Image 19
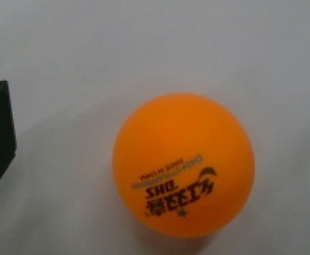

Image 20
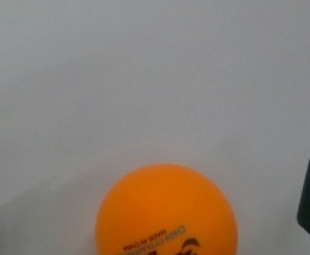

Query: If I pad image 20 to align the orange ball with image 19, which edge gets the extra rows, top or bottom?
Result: bottom
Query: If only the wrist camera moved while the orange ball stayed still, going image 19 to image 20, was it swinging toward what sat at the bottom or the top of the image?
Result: the top
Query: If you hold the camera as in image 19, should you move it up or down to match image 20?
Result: up
